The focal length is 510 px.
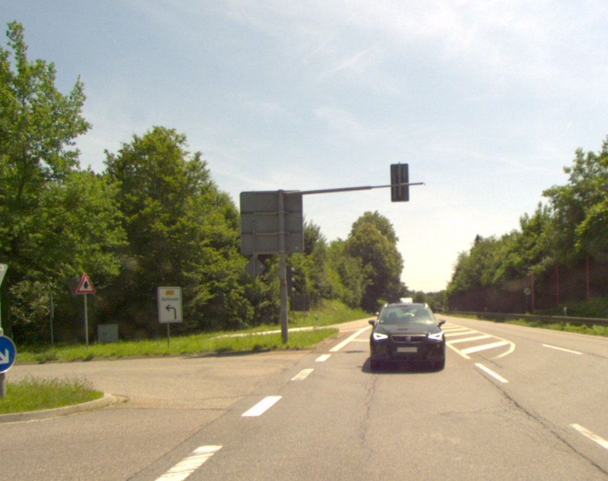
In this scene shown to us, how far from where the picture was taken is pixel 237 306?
38247mm

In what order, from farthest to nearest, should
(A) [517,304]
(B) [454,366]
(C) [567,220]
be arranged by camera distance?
(A) [517,304] > (C) [567,220] > (B) [454,366]

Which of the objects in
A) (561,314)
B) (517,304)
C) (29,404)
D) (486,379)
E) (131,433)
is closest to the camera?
(131,433)

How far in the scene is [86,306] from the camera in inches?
1250

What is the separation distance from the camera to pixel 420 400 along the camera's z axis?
26.4 feet

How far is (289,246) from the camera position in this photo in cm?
1894

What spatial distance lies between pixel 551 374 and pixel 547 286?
31.4 metres

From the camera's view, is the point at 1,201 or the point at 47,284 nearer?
the point at 1,201

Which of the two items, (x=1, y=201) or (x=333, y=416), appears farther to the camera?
(x=1, y=201)

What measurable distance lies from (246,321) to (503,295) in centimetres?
2854

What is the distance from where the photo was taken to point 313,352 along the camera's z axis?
17.0m

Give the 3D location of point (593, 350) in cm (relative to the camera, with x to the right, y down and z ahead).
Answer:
(969, 362, 1538)

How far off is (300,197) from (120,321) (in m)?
21.8

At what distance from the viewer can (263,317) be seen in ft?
137

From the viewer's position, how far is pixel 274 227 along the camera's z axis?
19128 millimetres

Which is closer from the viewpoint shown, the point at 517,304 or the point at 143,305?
the point at 143,305

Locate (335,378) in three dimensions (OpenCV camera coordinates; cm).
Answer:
(74, 304, 1091)

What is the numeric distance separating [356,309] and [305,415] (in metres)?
70.5

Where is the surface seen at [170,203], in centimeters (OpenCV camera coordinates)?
(-783, -199, 3340)

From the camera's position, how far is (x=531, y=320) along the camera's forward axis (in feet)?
119

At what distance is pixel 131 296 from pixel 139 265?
3757 mm

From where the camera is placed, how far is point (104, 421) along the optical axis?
308 inches

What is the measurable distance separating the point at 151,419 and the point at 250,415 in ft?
4.59
